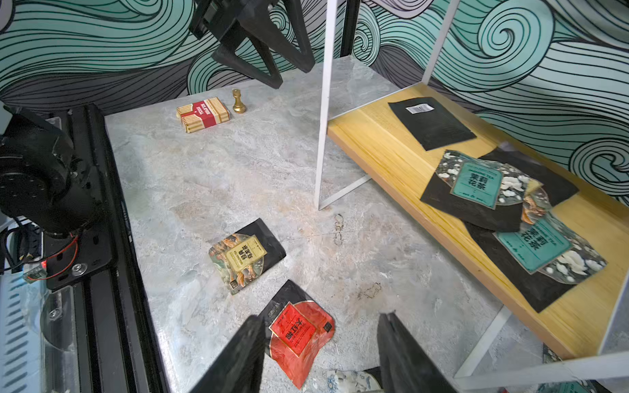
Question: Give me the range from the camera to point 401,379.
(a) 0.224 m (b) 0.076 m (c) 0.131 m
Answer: b

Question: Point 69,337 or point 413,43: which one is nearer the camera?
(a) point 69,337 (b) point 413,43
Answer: a

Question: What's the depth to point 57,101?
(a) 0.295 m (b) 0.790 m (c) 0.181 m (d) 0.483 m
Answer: d

